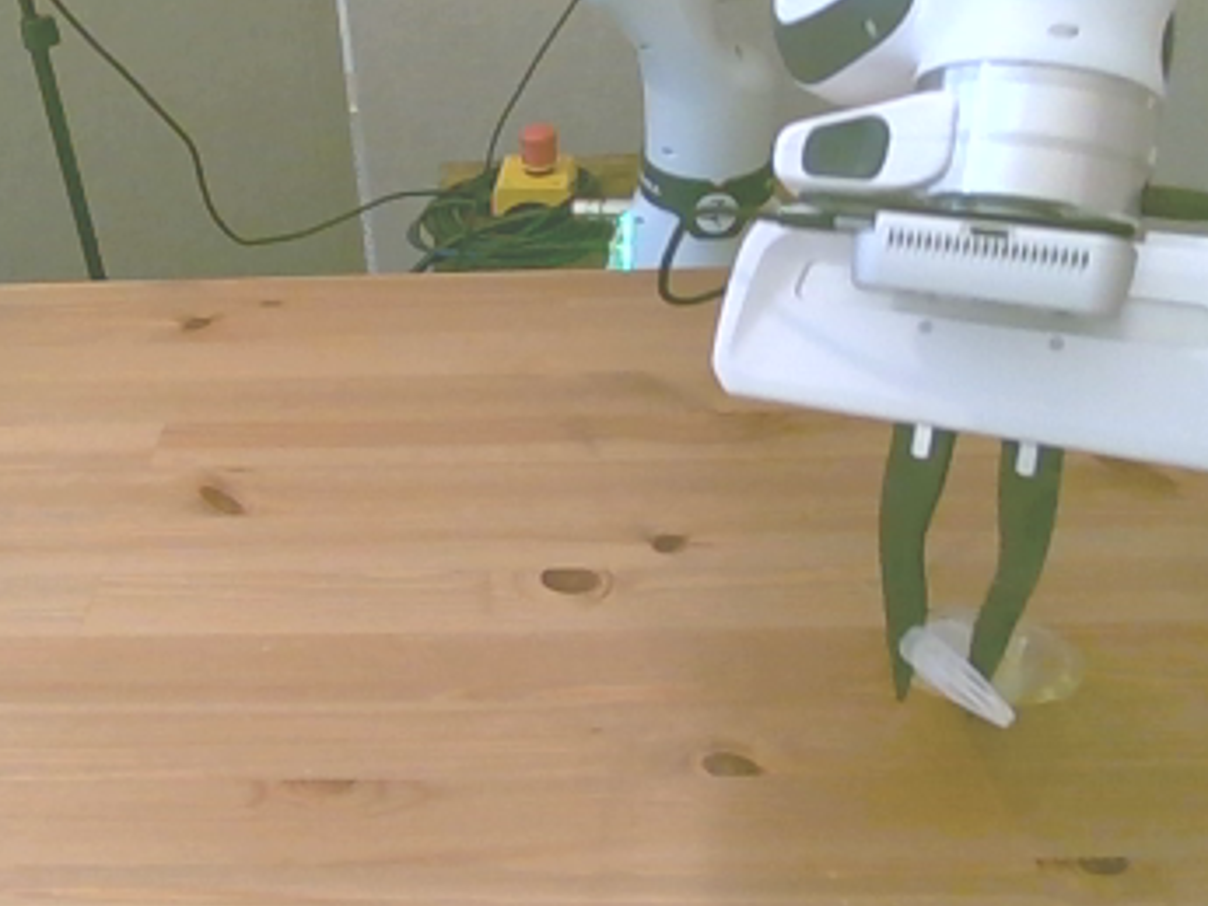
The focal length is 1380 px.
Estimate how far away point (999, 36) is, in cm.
46.9
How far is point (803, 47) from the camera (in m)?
0.554
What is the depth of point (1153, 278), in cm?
46.4
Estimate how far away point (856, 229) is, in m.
0.500
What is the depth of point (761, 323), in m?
0.522
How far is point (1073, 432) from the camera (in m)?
0.473
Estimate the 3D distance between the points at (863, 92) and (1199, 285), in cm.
15.9
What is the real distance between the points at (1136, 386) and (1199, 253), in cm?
4.8
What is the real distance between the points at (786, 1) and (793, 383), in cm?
16.2
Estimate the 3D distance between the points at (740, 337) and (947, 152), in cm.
10.2
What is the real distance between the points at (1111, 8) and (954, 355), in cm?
12.7
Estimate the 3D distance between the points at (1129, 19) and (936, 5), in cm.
6.6
